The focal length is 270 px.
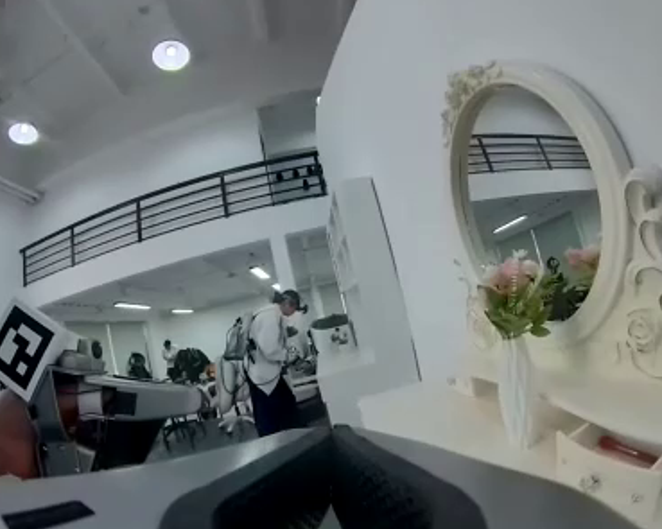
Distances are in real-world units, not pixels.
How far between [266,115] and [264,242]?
92.15 inches

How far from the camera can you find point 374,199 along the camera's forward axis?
1.660m

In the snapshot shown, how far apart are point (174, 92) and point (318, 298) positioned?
4.305 metres

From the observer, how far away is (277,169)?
12.606 ft

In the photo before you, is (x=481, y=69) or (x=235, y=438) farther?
(x=235, y=438)

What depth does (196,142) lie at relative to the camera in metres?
4.008

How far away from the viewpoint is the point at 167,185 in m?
3.853

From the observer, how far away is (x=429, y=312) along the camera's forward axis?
1.202 metres

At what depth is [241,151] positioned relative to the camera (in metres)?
4.030

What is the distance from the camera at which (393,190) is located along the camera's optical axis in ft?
4.480

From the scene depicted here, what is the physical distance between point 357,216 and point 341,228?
131 millimetres

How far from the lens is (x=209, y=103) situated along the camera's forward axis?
3942 millimetres

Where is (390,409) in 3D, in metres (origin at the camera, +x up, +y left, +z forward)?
(-0.440, -0.181, 0.744)

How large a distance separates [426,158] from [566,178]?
58.4 cm

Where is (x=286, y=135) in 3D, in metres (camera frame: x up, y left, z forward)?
(2.165, 0.744, 4.349)

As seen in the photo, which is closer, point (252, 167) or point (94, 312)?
point (252, 167)

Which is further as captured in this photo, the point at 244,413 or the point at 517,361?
the point at 244,413
